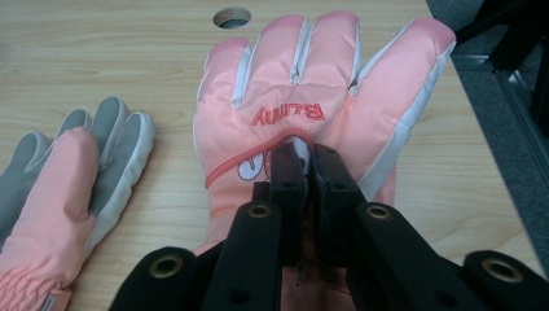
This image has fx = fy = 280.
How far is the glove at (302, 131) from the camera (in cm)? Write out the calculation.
Actual size ≈ 9.9 cm
Edge pixels: (194, 133), (409, 131)
Apparent size = √((409 - 194)² + (133 - 131)²) = 215 px
Depth = focal length × actual size / apparent size = 280 × 9.9 / 215 = 12.9 cm
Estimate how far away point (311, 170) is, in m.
0.098
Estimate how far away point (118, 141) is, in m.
0.227
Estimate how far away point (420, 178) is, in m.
0.227
